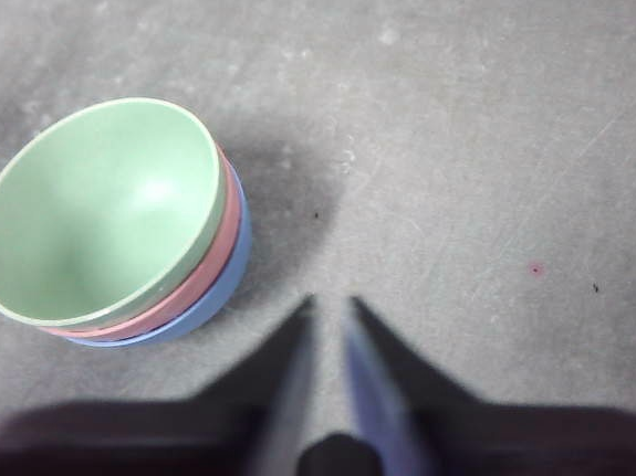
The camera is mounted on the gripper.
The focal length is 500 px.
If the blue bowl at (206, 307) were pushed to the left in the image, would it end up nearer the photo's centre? No.
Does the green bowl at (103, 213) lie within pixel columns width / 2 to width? No.
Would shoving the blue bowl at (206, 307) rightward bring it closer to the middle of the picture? Yes.
